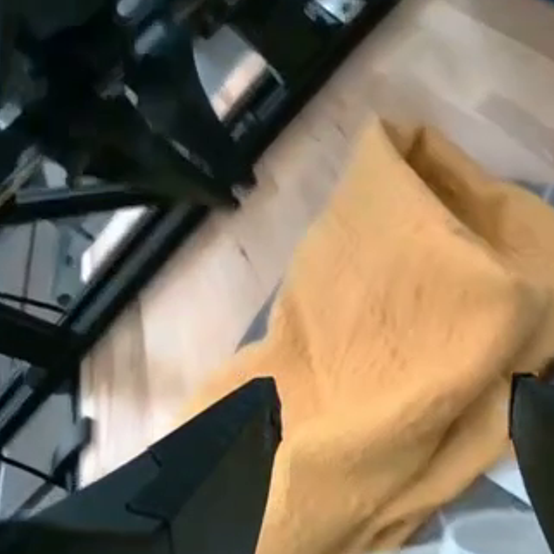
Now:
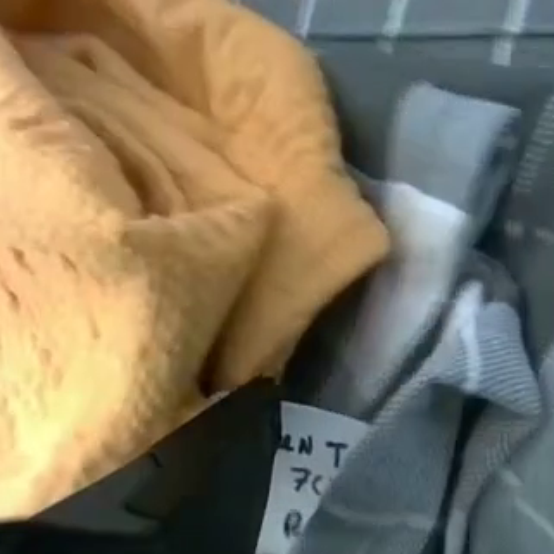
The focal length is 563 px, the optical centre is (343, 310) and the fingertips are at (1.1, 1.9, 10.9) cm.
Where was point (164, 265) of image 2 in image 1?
[524, 300]
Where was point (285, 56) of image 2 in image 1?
[553, 216]
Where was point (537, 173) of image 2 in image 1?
out of view
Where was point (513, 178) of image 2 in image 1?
out of view
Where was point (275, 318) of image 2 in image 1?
[546, 345]
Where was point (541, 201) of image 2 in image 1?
out of view
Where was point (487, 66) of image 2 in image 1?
out of view
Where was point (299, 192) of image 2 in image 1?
out of view
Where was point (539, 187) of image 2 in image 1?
out of view
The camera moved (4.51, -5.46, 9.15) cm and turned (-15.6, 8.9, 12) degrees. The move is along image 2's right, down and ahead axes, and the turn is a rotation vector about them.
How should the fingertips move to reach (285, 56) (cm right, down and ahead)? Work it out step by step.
Match in image 1: (553, 216)
Lens distortion: small
Without the rotation = (553, 216) rotated by (15.6, -8.9, -12) degrees = (432, 19)
Shift in x = 432 - 285 = 147 px
Pixels from centre = 432 - 343 = 89 px
Depth = (focal length × move right - pixels from centre × move ahead) / shift = (563 × 4.51 - 89 × 9.15) / 147 = (2539.13 - 814.35) / 147 = 1724.78 / 147 = 11.7 cm
Right of the camera = (x - centre x) × depth / focal length = (285 - 343) × 11.7 / 563 = -1.2 cm
Down from the camera = (y - centre y) × depth / focal length = (56 - 310) × 11.7 / 563 = -5.3 cm
Offset = (right, down, depth) - fingertips = (-1.2, -5.3, 11.7) - (1.1, 1.9, 10.9) = (-2.3, -7.2, 0.8) cm
Between the fingers? no
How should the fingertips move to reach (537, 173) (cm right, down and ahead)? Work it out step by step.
Match in image 1: out of view, so can't triangulate
Depth ≈ 10.4 cm
Right of the camera = (x - centre x) × depth / focal length = (537 - 343) × 10.4 / 563 = 3.6 cm
Down from the camera = (y - centre y) × depth / focal length = (173 - 310) × 10.4 / 563 = -2.5 cm
Offset = (right, down, depth) - fingertips = (3.6, -2.5, 10.4) - (1.1, 1.9, 10.9) = (2.5, -4.4, -0.5) cm
Between the fingers? no
